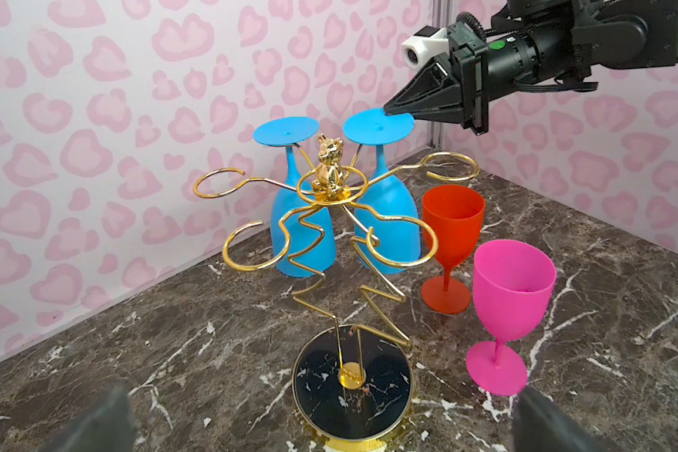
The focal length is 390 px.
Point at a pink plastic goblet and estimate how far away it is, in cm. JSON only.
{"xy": [515, 271], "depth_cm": 47.6}
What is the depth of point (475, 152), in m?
1.014
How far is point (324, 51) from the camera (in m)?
0.809
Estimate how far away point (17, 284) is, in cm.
62.2
